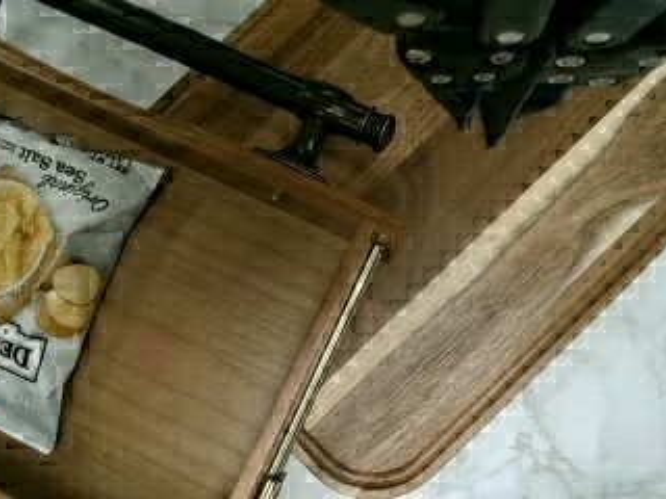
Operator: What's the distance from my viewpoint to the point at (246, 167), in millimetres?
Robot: 346
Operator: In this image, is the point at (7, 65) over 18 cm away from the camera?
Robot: Yes
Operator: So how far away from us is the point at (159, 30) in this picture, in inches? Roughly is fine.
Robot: 15
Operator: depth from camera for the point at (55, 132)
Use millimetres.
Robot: 429
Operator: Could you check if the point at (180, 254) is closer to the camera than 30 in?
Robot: Yes
